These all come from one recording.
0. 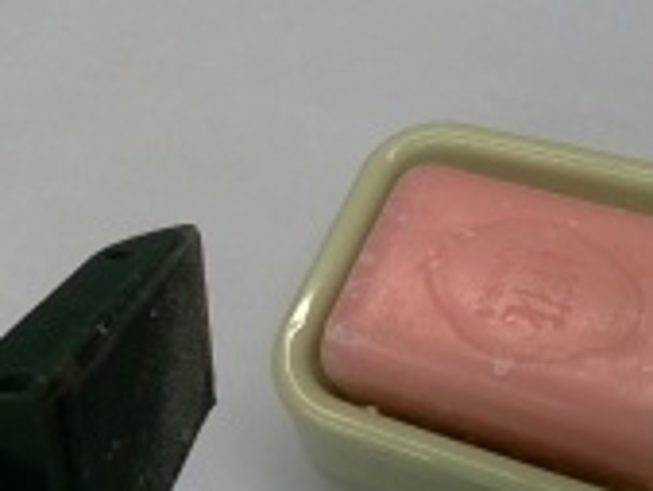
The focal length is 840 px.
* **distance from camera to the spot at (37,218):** 26 cm
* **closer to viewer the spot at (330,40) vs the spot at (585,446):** The spot at (585,446)
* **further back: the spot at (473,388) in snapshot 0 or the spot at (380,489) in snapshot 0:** The spot at (380,489) in snapshot 0
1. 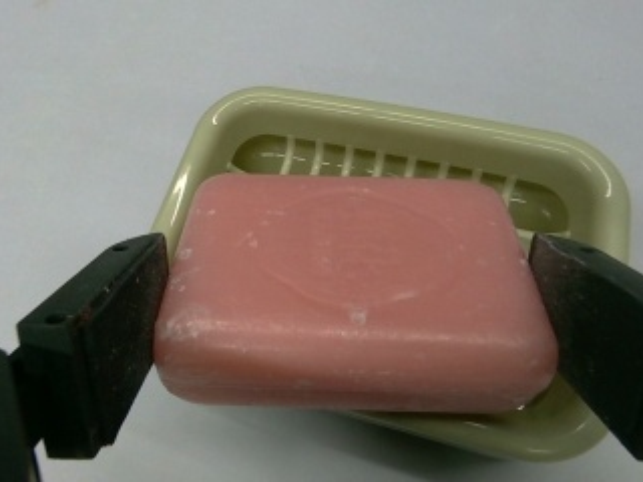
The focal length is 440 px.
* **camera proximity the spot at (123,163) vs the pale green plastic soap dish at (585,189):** The pale green plastic soap dish at (585,189)
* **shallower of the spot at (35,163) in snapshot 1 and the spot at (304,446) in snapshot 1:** The spot at (304,446) in snapshot 1
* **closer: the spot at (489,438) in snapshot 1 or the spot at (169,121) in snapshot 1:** The spot at (489,438) in snapshot 1
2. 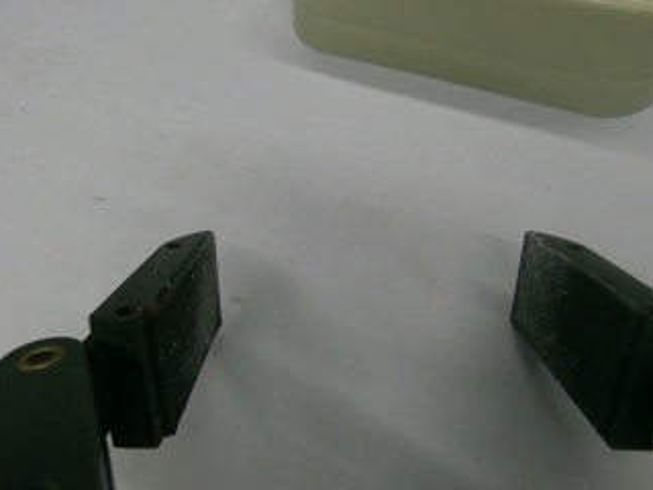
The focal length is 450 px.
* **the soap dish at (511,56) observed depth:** 13 cm
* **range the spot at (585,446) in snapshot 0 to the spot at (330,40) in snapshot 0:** 17 cm
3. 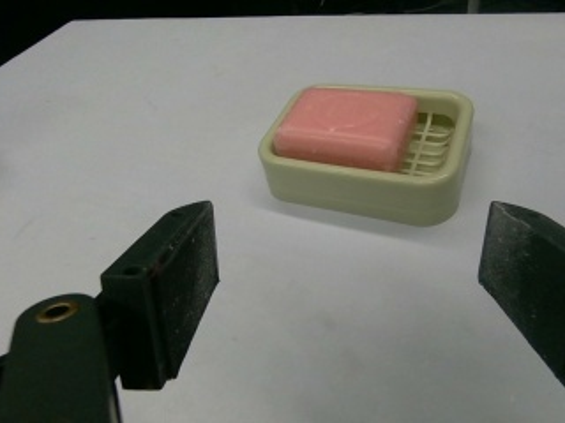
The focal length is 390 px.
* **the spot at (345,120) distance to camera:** 22 cm
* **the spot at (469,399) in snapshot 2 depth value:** 10 cm
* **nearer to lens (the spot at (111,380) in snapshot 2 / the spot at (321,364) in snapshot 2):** The spot at (111,380) in snapshot 2
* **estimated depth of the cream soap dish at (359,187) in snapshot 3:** 21 cm
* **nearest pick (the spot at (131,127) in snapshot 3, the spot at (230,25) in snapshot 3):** The spot at (131,127) in snapshot 3
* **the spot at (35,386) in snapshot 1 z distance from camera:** 6 cm
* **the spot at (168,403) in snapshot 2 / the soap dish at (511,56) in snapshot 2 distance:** 13 cm
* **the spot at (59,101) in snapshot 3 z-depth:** 44 cm
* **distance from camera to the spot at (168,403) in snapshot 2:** 7 cm
